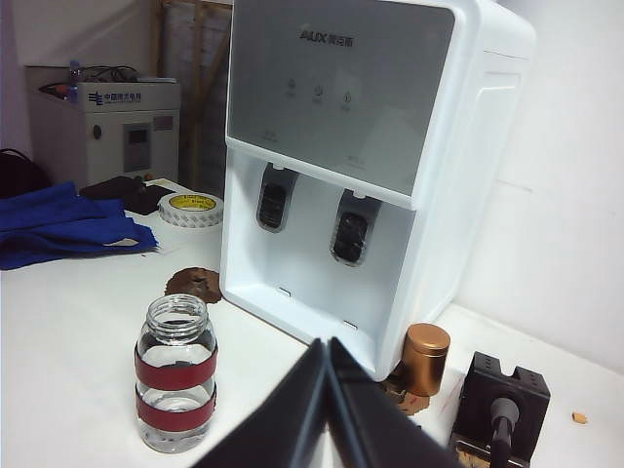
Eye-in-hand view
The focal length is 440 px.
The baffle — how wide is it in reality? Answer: Close to 31 millimetres.
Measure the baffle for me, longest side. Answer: Approximately 51 millimetres.
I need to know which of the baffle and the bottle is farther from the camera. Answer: It's the baffle.
